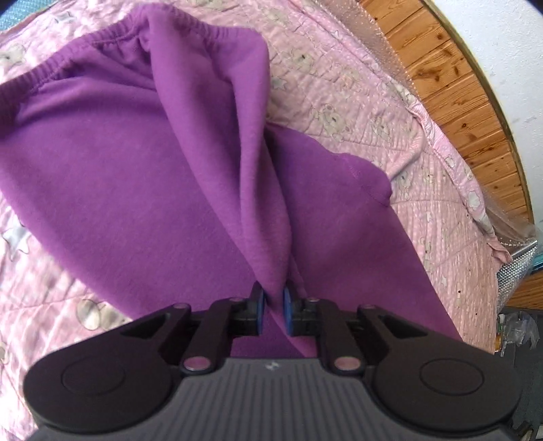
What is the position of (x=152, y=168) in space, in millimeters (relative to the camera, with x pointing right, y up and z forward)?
(-81, 42, 153)

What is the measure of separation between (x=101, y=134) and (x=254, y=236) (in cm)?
13.0

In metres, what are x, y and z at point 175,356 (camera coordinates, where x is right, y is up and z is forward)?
(-0.031, -0.041, 0.069)

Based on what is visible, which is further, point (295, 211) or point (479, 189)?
point (479, 189)

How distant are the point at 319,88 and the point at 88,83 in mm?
275

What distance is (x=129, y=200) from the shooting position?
0.461ft

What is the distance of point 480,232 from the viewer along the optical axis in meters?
0.621

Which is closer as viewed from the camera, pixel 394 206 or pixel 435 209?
pixel 394 206

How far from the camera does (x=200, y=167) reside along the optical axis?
5.90 inches

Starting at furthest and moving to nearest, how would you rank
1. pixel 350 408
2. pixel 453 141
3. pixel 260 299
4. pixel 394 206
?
pixel 453 141
pixel 394 206
pixel 260 299
pixel 350 408

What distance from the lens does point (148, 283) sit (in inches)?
5.20

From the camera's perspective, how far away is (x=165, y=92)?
0.469 ft

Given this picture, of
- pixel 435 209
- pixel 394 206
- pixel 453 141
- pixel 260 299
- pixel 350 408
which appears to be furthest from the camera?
pixel 453 141

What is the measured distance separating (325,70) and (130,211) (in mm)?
342

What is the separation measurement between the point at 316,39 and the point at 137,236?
43.5cm

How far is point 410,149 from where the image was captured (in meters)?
0.395

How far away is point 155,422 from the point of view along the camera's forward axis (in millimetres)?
36

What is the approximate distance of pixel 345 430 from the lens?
3.7cm

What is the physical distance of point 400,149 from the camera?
0.384 meters

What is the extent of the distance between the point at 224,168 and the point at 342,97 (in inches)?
10.39

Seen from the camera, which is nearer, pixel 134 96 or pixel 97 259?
pixel 97 259

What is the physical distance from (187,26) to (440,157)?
59.8 cm

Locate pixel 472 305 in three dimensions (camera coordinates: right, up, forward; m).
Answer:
(0.478, -0.182, 0.446)
